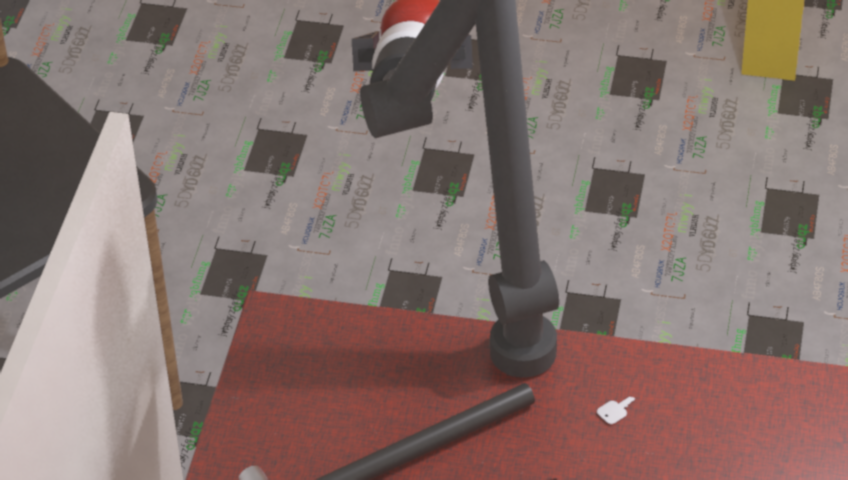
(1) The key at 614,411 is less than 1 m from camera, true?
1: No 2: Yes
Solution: 1
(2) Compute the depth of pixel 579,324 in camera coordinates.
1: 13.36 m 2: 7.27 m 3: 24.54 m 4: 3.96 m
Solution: 4
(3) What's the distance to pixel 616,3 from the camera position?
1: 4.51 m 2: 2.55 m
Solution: 1
